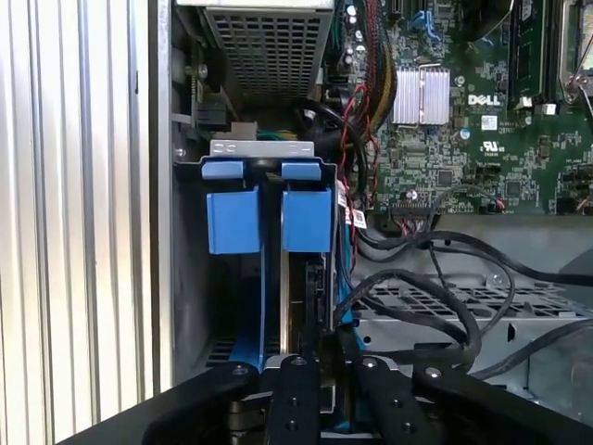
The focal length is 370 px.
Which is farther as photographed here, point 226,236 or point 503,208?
point 503,208

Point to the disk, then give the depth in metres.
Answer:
(307,222), 0.158 metres

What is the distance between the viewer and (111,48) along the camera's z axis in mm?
301

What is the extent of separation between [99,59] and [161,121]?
217 millimetres

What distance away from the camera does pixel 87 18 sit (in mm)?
298

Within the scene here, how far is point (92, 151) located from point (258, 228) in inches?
8.65

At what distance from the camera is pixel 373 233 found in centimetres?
30.0

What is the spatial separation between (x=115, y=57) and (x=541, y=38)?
0.33m

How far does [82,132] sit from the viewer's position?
0.988 ft

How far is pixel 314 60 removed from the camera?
0.19 m

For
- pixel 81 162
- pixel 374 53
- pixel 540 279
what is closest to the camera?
pixel 374 53

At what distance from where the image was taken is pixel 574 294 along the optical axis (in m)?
0.26

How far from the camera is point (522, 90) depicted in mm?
279

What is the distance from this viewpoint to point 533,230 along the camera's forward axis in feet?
1.03

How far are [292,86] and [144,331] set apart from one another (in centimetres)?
23.4

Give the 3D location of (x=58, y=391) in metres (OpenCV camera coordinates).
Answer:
(-0.203, 0.141, 0.310)

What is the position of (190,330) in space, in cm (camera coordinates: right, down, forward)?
(-5.6, 5.4, 19.3)

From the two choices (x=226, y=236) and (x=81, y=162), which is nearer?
(x=226, y=236)
